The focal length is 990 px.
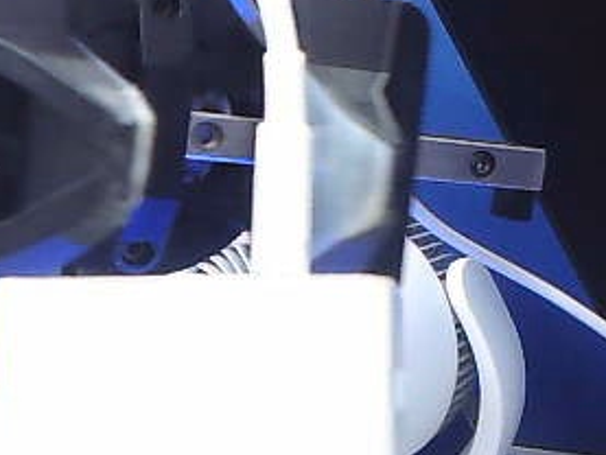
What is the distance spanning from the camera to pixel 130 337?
10.1cm

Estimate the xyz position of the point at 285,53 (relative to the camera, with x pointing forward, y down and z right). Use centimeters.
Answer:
(12.9, -2.3, -0.2)

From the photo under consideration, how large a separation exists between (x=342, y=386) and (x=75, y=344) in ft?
0.089

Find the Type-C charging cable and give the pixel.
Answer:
[276,101]

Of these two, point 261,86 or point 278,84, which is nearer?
point 278,84

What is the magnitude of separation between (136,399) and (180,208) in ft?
0.362

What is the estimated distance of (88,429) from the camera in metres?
0.098

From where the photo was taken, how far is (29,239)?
144 millimetres

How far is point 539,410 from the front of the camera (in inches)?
33.04

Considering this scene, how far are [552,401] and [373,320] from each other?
0.754 metres

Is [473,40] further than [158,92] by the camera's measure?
Yes

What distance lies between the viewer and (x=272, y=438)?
9.7 cm

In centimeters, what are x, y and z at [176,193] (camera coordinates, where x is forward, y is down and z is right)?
(19.1, -0.7, -2.5)

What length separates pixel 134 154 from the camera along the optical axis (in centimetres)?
12.4

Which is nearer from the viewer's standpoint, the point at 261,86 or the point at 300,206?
the point at 300,206

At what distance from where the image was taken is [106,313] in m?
0.102

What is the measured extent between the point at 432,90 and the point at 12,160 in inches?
23.06

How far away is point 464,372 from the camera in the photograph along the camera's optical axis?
2.312 feet
